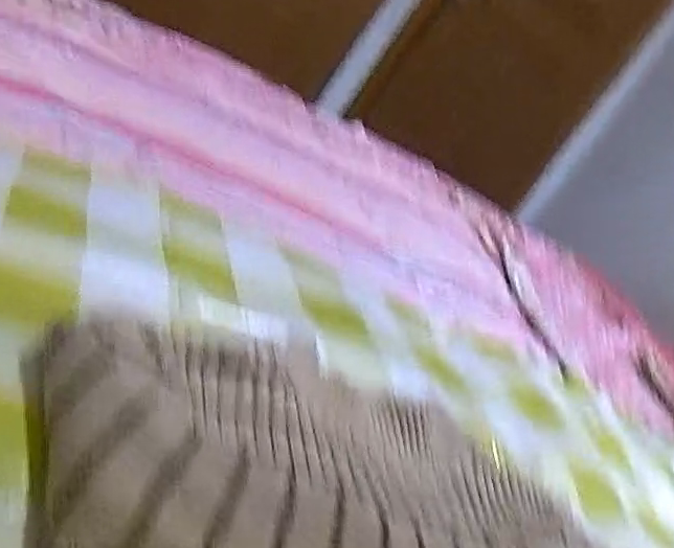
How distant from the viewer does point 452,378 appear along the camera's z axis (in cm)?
63.9

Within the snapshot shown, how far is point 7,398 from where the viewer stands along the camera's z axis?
318 mm

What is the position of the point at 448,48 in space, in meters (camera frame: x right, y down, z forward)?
(0.433, -0.907, 3.005)

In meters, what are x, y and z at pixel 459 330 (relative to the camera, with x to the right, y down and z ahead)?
(0.121, 0.055, 0.765)

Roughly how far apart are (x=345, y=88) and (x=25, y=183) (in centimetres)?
245.7

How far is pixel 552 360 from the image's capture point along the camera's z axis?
86.0 cm

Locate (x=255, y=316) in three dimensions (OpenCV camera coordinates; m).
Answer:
(-0.054, 0.028, 0.519)

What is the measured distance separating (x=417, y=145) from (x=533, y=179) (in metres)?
0.58

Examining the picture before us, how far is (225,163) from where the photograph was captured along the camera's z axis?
2.611 feet

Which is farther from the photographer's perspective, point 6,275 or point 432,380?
point 432,380

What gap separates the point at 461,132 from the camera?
3205 mm

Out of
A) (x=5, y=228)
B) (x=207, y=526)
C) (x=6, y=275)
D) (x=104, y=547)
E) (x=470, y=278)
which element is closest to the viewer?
(x=104, y=547)

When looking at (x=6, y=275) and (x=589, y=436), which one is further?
(x=589, y=436)

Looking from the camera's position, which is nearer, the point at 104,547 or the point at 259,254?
the point at 104,547

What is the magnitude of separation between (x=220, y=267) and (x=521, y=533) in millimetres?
278

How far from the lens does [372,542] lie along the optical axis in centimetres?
33.8

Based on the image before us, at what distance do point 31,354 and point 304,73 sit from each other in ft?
7.09

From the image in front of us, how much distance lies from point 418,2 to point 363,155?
191.7 cm

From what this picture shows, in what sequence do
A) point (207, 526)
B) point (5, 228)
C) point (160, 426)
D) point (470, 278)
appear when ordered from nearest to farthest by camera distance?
1. point (207, 526)
2. point (160, 426)
3. point (5, 228)
4. point (470, 278)

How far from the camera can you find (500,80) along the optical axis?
311.9 centimetres

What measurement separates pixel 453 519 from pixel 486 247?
0.77 metres

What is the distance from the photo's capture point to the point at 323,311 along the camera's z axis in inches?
23.02

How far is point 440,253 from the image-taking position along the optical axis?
3.152 feet
